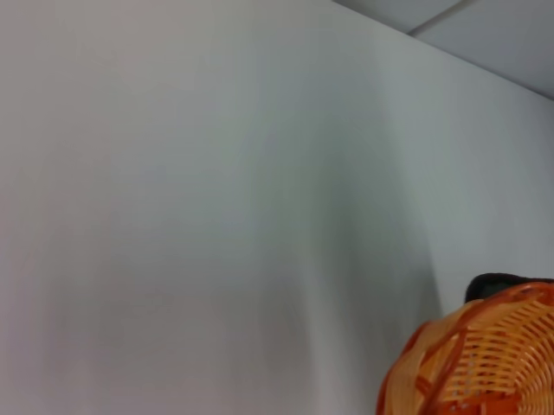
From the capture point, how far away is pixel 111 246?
26.3 centimetres

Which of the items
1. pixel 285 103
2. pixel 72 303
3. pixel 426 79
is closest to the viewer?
pixel 72 303

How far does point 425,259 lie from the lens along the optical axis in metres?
0.420

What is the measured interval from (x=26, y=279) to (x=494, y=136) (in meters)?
0.440

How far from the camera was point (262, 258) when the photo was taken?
319 mm

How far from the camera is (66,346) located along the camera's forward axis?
0.796 feet

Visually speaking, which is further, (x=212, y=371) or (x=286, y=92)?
(x=286, y=92)

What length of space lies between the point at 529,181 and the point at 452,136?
0.129 metres

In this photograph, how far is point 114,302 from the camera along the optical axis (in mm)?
259

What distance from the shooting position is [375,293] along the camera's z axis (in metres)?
0.375

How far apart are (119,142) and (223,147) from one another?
0.209 feet

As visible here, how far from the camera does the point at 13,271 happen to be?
23.6cm

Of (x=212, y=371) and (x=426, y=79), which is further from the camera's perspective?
(x=426, y=79)

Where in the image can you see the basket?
[475,359]

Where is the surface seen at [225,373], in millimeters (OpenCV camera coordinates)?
(-28, 87, 288)

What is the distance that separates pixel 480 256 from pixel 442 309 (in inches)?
3.12

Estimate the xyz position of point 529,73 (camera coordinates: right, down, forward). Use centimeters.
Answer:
(27.1, -15.0, 57.3)

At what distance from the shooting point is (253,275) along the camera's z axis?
0.312 m
